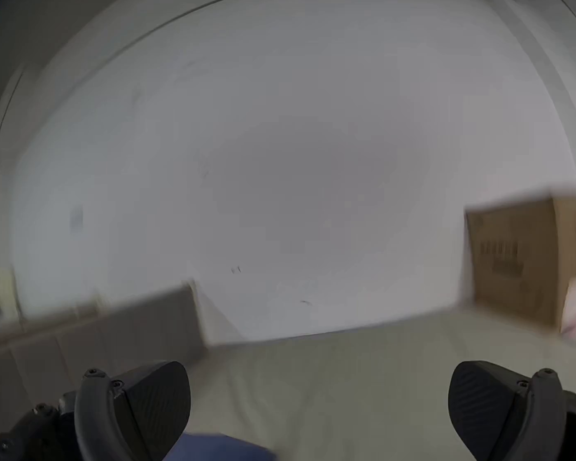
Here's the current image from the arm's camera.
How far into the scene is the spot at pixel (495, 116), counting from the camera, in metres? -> About 0.994 metres.
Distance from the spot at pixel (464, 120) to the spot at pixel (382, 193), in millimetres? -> Best guess: 746 millimetres.
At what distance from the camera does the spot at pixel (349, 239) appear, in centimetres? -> Maybe 111.8 centimetres.
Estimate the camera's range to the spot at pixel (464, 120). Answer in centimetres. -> Looks like 103.8 centimetres.
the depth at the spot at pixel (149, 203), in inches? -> The camera is 51.0 inches from the spot at pixel (149, 203).
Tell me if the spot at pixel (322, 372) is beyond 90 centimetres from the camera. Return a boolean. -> False
